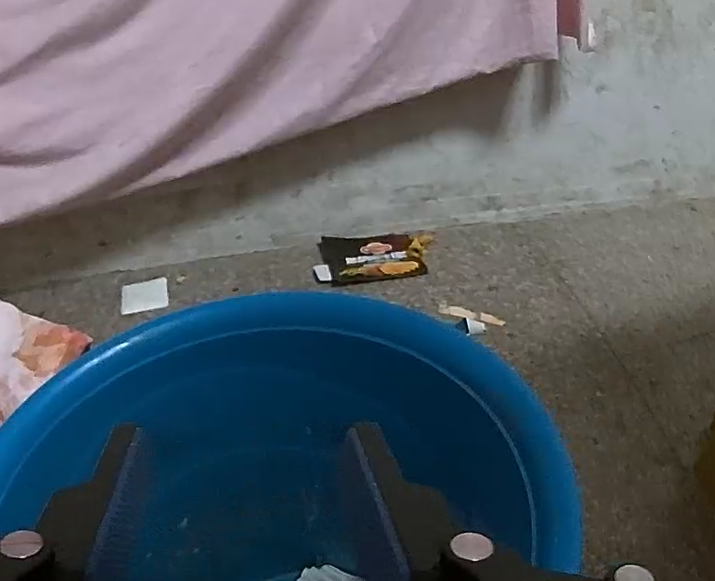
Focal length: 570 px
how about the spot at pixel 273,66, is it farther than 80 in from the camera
No

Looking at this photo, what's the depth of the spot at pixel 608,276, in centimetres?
109.5 cm

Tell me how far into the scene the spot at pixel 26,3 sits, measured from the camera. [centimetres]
74.9 cm

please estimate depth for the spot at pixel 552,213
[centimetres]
127.6 cm

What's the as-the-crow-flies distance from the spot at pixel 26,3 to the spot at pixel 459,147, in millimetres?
874 mm

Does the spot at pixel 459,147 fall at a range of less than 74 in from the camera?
Yes

